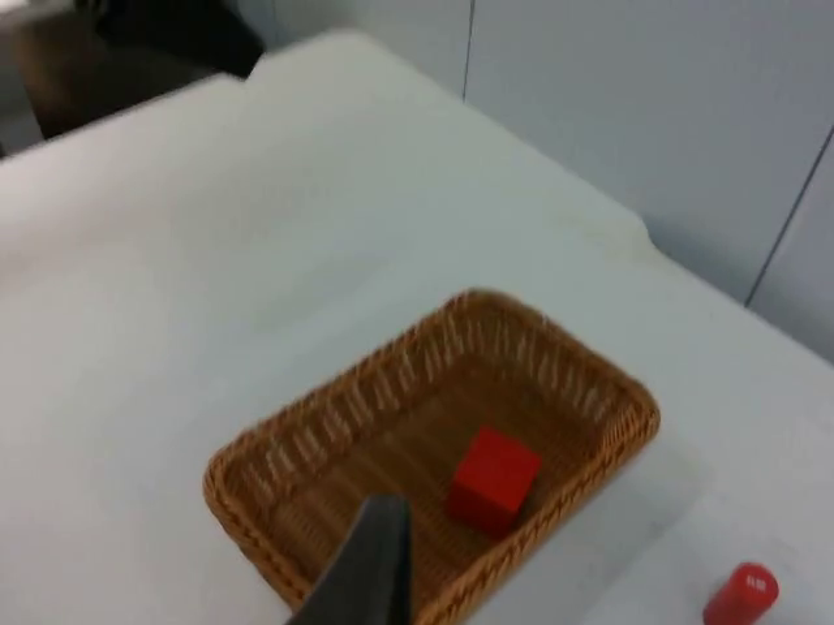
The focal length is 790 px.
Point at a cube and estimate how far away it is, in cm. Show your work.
Position in the image: (494, 481)
Opposite edges: (469, 527), (514, 437)
Span in pixels = sqrt((514 - 469)^2 + (527 - 437)^2) = 101 px
Physical span ≈ 7.1 cm
Depth = focal length * physical span / span in pixels = 790 * 7.1 / 101 = 55.5 cm
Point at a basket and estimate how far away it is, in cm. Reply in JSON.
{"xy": [262, 475], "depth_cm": 56.8}
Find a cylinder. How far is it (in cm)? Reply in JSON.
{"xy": [742, 598], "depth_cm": 50.3}
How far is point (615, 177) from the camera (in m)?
0.860
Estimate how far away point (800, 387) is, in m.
0.707
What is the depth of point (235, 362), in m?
0.682
